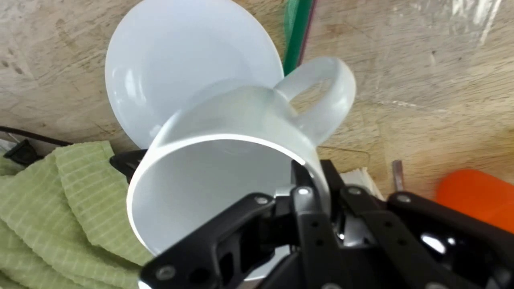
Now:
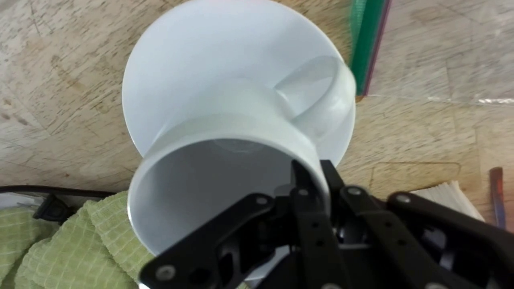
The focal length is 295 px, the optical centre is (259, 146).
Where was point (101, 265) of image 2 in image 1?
[55, 208]
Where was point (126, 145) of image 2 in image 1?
[101, 103]
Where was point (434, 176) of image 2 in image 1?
[350, 162]
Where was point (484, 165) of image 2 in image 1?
[387, 157]
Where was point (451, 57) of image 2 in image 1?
[357, 63]
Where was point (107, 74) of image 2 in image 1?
[98, 40]
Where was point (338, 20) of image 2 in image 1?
[276, 23]
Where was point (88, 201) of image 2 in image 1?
[57, 148]
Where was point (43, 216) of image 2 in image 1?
[12, 156]
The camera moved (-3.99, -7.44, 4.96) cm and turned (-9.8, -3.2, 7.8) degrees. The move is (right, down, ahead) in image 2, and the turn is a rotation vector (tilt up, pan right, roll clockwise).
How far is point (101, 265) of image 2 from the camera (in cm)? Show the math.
In image 1: (55, 208)
Lens distortion: small
With the camera's turn undone = (55, 208) rotated by (9.8, 3.2, -7.8) degrees = (90, 180)
Shift in y = 180 − 265 = -85 px
Pixels from centre = 180 − 146 = 34 px
Depth = (focal length × move down − pixels from centre × move ahead) ÷ shift = (295 × (-7.44) − 34 × 4.96) ÷ (-85) = (-2194.8 − 168.64) ÷ (-85) = -2363.44 ÷ (-85) = 27.8 cm
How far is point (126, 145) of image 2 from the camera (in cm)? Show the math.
In image 1: (101, 103)
Lens distortion: small
With the camera's turn undone = (101, 103) rotated by (9.8, 3.2, -7.8) degrees = (109, 73)
Shift in y = 73 − 145 = -72 px
Pixels from centre = 73 − 146 = -73 px
Depth = (focal length × move down − pixels from centre × move ahead) ÷ shift = (295 × (-7.44) − (-73) × 4.96) ÷ (-72) = (-2194.8 − (-362.08)) ÷ (-72) = -1832.72 ÷ (-72) = 25.5 cm
